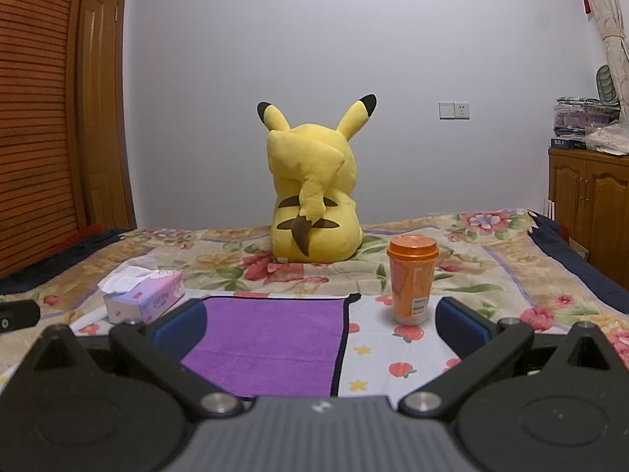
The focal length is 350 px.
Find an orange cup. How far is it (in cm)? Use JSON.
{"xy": [413, 255], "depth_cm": 51.2}
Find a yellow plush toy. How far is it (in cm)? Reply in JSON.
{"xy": [311, 162], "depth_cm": 83.4}
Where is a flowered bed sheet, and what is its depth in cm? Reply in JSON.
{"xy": [491, 266], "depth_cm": 78.5}
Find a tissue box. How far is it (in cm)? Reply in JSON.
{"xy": [153, 295], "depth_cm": 57.0}
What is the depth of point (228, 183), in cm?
198.0
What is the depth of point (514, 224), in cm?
100.2
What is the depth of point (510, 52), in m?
1.613
